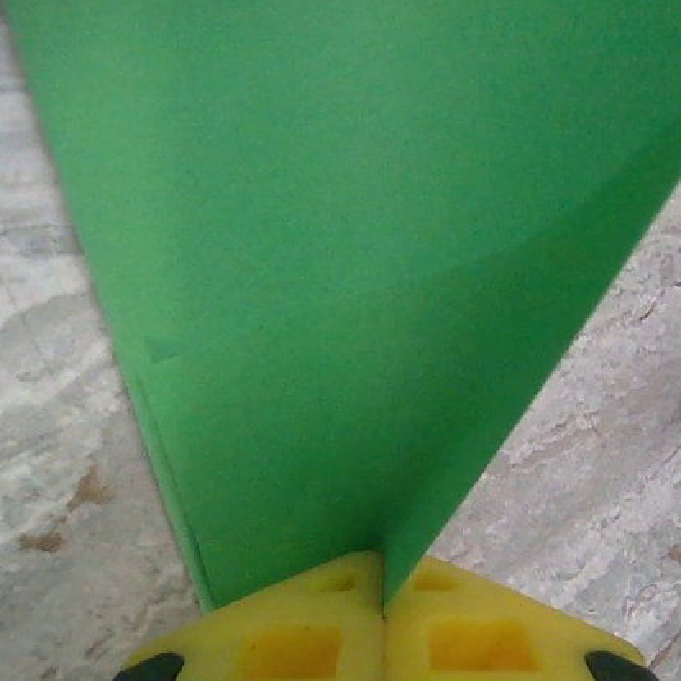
For a student exercise: find the displacement, in the gripper frame, from the fingertips to the paper at [360, 179]. Answer in metres. Return JSON. Use signs: + is right and up and forward. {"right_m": -0.003, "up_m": 0.054, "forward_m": 0.019}
